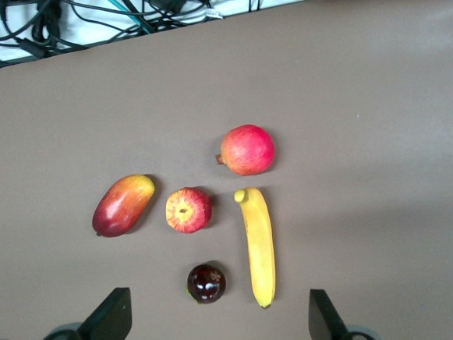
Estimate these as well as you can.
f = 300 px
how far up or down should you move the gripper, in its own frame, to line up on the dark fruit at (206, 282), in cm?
10.1cm down
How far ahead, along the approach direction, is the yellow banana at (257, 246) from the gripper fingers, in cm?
27.8cm
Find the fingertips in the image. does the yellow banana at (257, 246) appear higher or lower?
higher
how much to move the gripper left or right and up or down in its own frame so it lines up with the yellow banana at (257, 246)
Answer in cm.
3.8cm right, then 4.4cm down
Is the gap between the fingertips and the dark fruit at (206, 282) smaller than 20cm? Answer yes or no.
no
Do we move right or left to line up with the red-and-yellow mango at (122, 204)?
left
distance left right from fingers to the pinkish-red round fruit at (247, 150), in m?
0.022m right
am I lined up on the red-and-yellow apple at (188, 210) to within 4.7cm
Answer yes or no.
no
